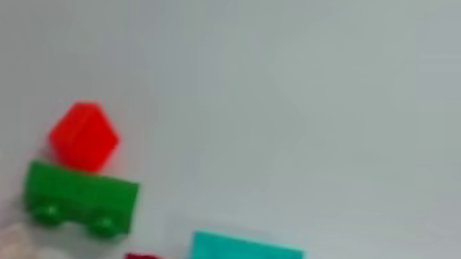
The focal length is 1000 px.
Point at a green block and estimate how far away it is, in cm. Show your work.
Location: (63, 195)
Edges: (25, 190), (132, 213)
Size in pixels = √((132 - 25)² + (213 - 190)²) = 109 px
True size ≈ 3.0 cm
Depth = focal length · true size / size in pixels = 1000 · 3.0 / 109 = 27.5 cm
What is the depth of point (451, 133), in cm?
31.9
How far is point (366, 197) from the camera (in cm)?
30.2
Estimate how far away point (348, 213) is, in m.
0.299
